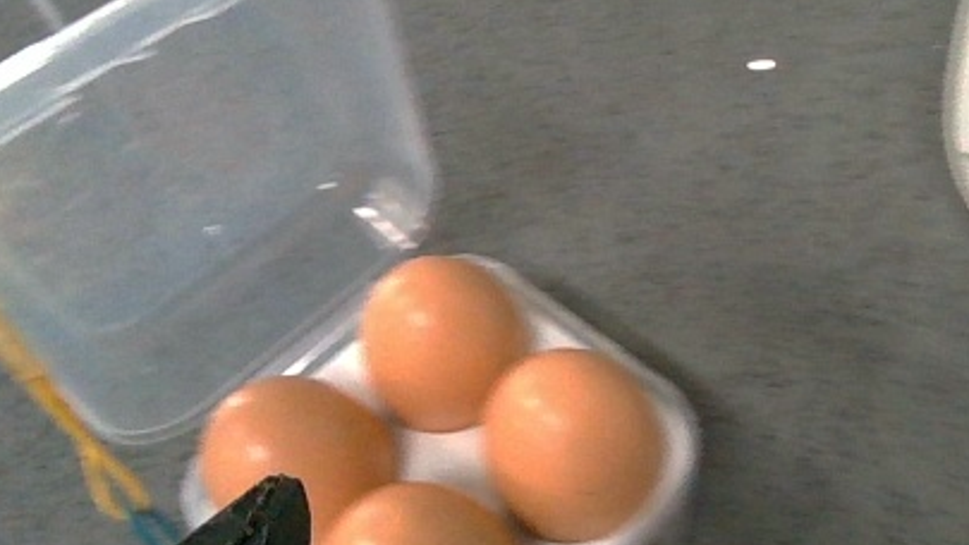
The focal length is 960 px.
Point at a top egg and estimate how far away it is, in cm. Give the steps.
Location: (443, 331)
Opposite edges: (388, 406), (486, 270)
Size in pixels = sqrt((486 - 388)**2 + (406 - 270)**2) = 168 px
True size ~ 4.2 cm
Depth = focal length * true size / size in pixels = 960 * 4.2 / 168 = 24.0 cm
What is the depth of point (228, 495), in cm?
21.2
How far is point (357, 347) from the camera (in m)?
0.250
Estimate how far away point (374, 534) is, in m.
0.190
